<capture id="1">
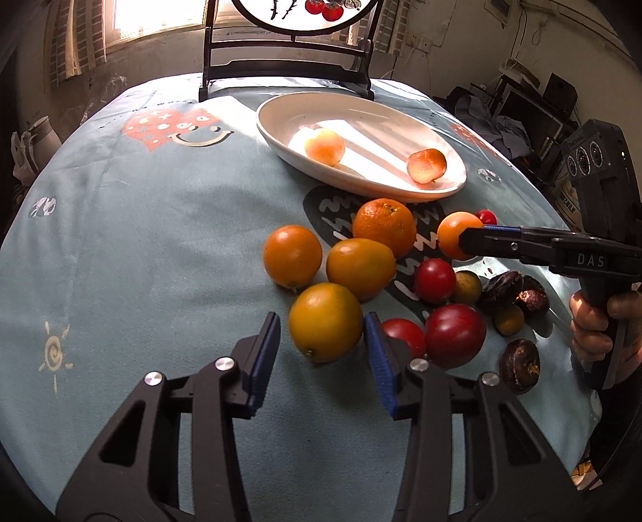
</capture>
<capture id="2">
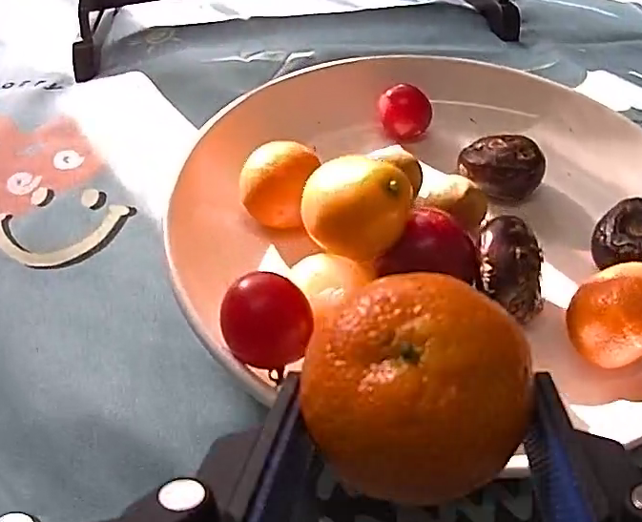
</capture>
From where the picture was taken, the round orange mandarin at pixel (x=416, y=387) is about 96 mm away.
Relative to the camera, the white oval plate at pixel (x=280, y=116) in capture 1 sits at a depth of 273 mm.
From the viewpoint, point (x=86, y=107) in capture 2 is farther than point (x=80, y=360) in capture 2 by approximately 128 mm.
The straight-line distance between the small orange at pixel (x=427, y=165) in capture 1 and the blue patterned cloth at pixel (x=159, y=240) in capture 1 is 246 mm.
